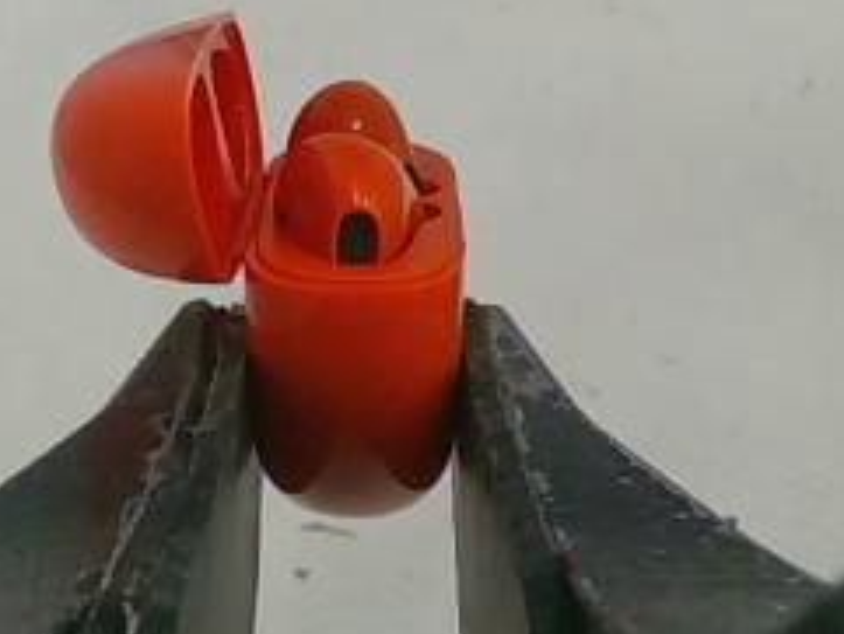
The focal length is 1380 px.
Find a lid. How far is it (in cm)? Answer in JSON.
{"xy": [159, 131], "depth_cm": 12.2}
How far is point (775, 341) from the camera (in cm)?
45.2
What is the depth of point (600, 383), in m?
0.44
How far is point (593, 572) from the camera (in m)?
0.08
